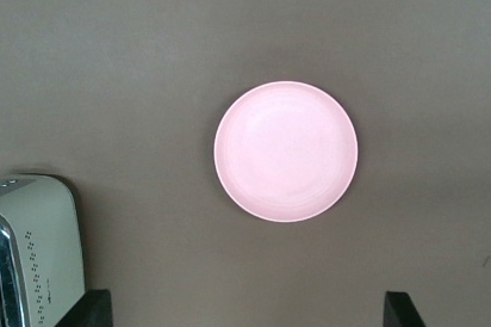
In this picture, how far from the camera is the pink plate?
Approximately 659 mm
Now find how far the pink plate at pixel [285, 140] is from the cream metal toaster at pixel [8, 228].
Approximately 358 mm
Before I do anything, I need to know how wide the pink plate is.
Approximately 198 mm
